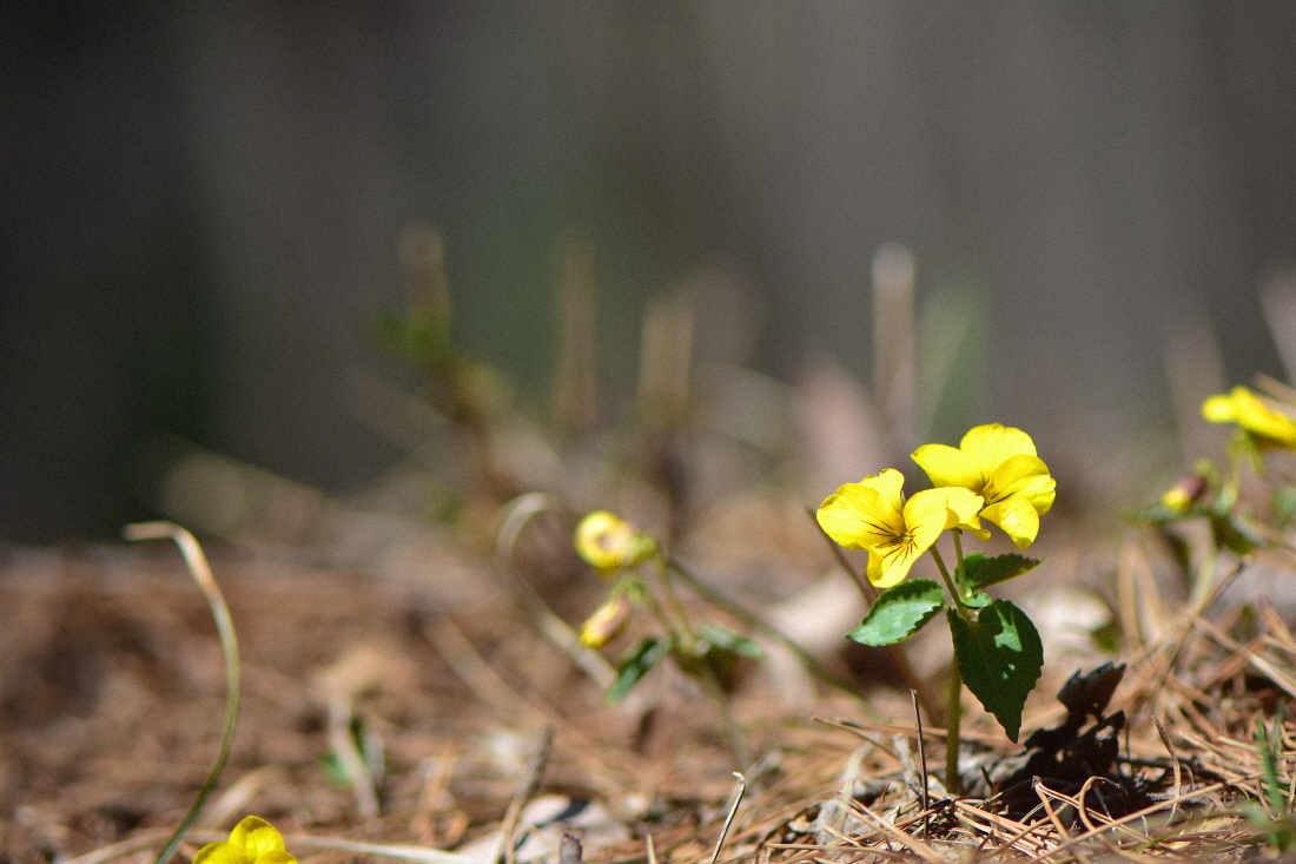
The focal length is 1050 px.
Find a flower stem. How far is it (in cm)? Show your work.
Location: (954, 731)
Edge pixels: (951, 795), (956, 657)
Size in the image = √((956 − 951)² + (795 − 657)²) = 138 px
Physical size ≈ 1.7 cm
Distance from the camera = focal length × physical size ÷ size in the image = 1050 × 1.7 ÷ 138 = 12.9 cm
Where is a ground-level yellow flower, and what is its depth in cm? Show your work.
Location: (894, 521)
Edge pixels: (824, 527), (976, 515)
Size in the image = √((976 − 824)² + (527 − 515)²) = 152 px
Physical size ≈ 1.8 cm
Distance from the camera = focal length × physical size ÷ size in the image = 1050 × 1.8 ÷ 152 = 12.4 cm
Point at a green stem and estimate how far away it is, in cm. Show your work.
Location: (954, 675)
Edge pixels: (954, 533), (954, 793)
Size in the image = 793 − 533 = 260 px
Physical size ≈ 3.3 cm
Distance from the camera = focal length × physical size ÷ size in the image = 1050 × 3.3 ÷ 260 = 13.3 cm
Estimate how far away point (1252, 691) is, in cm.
15.3
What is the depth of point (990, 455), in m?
0.124
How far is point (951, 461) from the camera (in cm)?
12.4
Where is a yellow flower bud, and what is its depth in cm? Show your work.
Location: (612, 542)
Edge pixels: (575, 531), (653, 554)
Size in the image = √((653 − 575)² + (554 − 531)²) = 81 px
Physical size ≈ 1.2 cm
Distance from the camera = focal length × physical size ÷ size in the image = 1050 × 1.2 ÷ 81 = 15.6 cm
